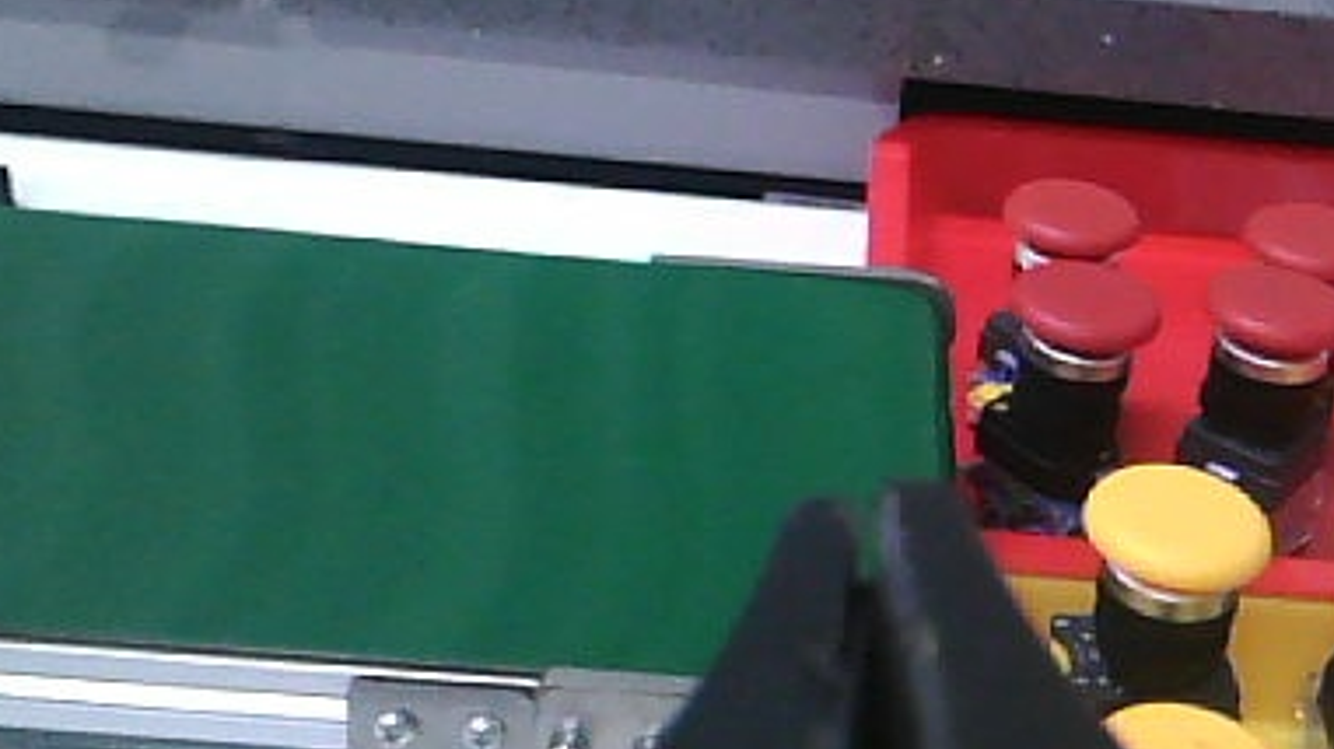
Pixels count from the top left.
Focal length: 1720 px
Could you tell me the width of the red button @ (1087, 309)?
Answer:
approximately 35 millimeters
